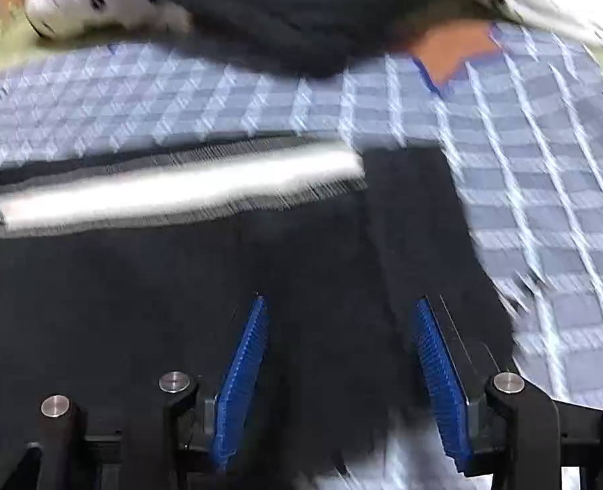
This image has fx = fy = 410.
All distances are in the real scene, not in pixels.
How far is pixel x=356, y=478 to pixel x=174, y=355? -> roughly 107 mm
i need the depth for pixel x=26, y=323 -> I'd estimate 219 mm.
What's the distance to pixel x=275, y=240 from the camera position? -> Around 227 mm.
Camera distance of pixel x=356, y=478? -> Its depth is about 167 mm.
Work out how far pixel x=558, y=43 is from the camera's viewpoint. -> Pixel x=558, y=43 sits about 364 mm away.
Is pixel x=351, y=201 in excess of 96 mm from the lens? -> Yes
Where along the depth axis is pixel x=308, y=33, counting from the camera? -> Maybe 353 mm.
